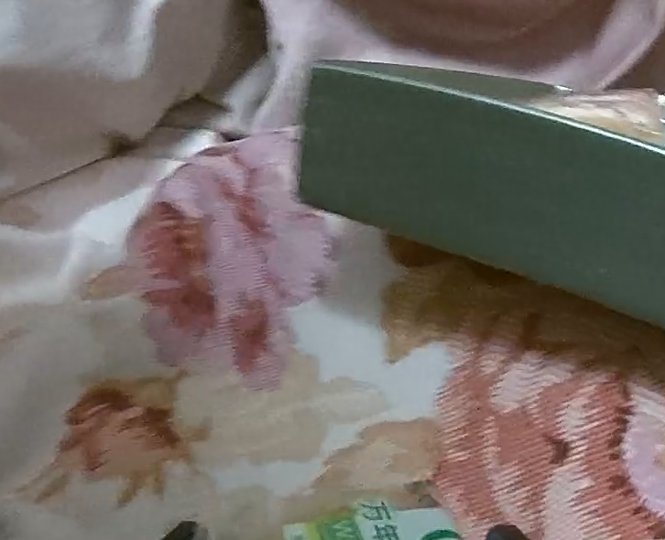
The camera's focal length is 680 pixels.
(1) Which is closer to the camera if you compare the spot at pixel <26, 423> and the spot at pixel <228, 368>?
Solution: the spot at pixel <26, 423>
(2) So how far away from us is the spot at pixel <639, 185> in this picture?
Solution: 12.6 cm
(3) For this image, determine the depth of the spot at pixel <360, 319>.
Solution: 20.8 cm
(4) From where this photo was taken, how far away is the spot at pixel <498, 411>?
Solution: 17.6 cm
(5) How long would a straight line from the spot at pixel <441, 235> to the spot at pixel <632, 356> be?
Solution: 5.9 cm
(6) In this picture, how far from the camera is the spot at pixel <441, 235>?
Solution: 15.7 cm
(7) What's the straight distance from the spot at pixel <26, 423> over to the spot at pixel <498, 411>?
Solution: 13.4 cm
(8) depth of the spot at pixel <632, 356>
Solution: 16.1 cm
